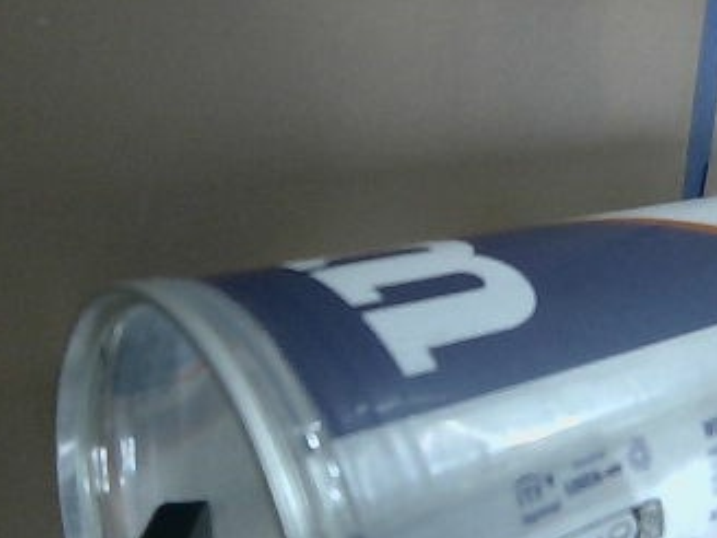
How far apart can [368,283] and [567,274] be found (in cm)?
3.4

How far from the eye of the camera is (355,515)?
11.7cm

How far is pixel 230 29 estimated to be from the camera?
17.4 centimetres

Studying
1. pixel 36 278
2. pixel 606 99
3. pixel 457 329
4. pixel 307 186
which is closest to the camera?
pixel 457 329

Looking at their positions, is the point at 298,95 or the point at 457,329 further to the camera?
the point at 298,95

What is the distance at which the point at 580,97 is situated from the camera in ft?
0.747

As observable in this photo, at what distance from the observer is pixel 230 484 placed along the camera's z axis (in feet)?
0.546

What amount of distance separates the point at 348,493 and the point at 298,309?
2.5 centimetres

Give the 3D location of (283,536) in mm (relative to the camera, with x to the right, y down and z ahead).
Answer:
(-8, 30, 116)

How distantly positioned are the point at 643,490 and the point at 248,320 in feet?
0.201

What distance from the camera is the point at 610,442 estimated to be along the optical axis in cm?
14.0

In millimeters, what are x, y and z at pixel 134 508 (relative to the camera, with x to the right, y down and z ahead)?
(-37, 39, 171)

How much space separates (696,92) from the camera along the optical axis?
25.2 cm

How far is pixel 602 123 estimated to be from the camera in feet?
0.767

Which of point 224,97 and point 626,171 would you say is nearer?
point 224,97

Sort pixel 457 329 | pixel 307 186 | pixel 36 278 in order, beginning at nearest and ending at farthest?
pixel 457 329
pixel 36 278
pixel 307 186

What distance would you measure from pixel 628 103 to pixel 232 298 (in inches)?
5.50

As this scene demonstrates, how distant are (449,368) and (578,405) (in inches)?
0.82

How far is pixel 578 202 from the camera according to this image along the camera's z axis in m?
0.236

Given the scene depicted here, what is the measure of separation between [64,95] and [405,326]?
0.067 metres

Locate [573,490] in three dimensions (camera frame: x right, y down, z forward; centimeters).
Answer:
(2.9, 3.0, 13.5)

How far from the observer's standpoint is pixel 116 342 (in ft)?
0.527
